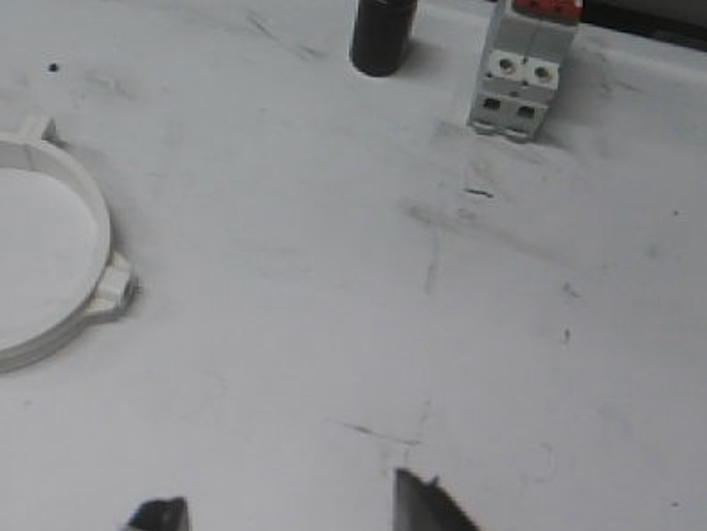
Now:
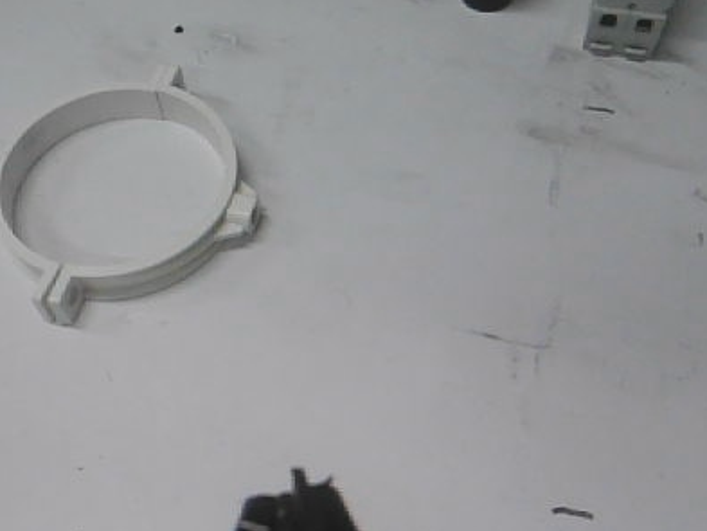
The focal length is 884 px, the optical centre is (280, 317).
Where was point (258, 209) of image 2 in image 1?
[132, 283]
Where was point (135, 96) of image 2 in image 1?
[4, 146]
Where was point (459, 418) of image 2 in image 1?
[328, 519]
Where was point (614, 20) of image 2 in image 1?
[497, 104]
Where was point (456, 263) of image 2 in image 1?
[332, 350]
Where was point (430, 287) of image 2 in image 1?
[306, 374]
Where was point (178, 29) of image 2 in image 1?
[53, 68]
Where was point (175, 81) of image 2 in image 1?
[47, 134]
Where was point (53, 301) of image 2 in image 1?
out of view
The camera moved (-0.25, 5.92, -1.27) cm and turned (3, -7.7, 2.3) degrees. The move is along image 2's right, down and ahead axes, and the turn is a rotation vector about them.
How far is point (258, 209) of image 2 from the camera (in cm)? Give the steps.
In image 1: (132, 283)
Lens distortion: small
Without the rotation = (132, 283) rotated by (-3, 7.7, -2.3) degrees = (252, 333)
Shift in y = 333 − 209 = 124 px
Pixels from centre = 333 − 317 = 16 px
Depth = (focal length × move down − pixels from centre × move ahead) / shift = (884 × 5.92 − 16 × (-1.27)) / 124 = (5233.28 − (-20.32)) / 124 = 5253.6 / 124 = 42.4 cm
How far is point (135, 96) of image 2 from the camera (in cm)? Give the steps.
In image 1: (4, 146)
Lens distortion: small
Without the rotation = (4, 146) rotated by (-3, 7.7, -2.3) degrees = (126, 207)
Shift in y = 207 − 96 = 111 px
Pixels from centre = 207 − 317 = -110 px
Depth = (focal length × move down − pixels from centre × move ahead) / shift = (884 × 5.92 − (-110) × (-1.27)) / 111 = (5233.28 − 139.7) / 111 = 5093.58 / 111 = 45.9 cm
